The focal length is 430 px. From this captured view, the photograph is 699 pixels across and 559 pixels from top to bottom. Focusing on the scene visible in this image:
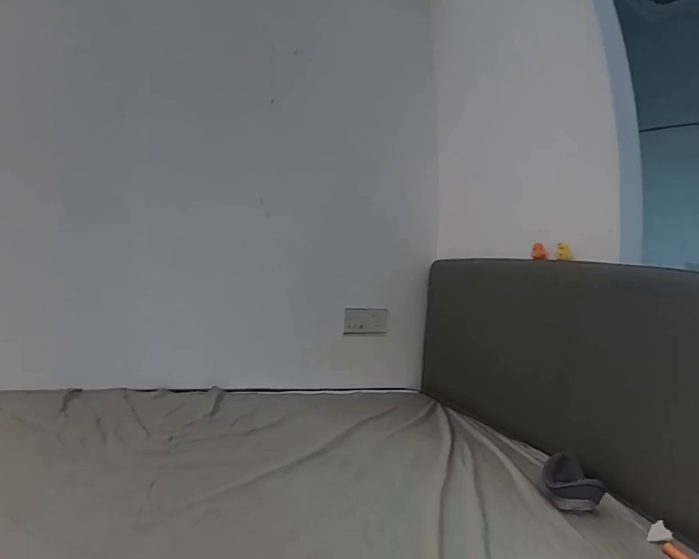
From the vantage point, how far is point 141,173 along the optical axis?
1.33m

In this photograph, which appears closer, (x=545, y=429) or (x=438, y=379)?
(x=545, y=429)

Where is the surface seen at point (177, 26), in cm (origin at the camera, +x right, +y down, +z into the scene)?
(-55.2, -96.8, 136.5)

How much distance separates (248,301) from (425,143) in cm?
93.3

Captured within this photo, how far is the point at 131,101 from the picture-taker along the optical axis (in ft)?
4.31

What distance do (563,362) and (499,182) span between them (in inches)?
25.01

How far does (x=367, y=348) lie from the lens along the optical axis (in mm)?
1627

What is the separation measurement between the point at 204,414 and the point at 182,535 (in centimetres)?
61.2

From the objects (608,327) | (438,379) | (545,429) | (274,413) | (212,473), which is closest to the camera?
(212,473)

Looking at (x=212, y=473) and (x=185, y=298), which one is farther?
(x=185, y=298)

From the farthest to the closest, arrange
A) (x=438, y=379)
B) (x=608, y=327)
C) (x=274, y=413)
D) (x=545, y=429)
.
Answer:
(x=438, y=379) → (x=274, y=413) → (x=545, y=429) → (x=608, y=327)

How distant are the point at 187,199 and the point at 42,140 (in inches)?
22.25

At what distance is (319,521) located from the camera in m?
0.66

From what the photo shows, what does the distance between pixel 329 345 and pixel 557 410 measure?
83.8 centimetres

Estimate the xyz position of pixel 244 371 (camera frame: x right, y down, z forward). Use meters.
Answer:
(-0.366, 0.319, 1.455)

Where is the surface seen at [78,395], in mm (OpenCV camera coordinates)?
(-881, 350, 1177)

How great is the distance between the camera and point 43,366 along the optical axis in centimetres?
119.2

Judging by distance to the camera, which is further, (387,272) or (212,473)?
(387,272)

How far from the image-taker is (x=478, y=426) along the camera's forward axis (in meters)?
1.27

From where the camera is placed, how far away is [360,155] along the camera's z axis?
160.4 centimetres

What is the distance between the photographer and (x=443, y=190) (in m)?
1.70

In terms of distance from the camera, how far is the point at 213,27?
4.627 ft

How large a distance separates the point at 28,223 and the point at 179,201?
0.53 m
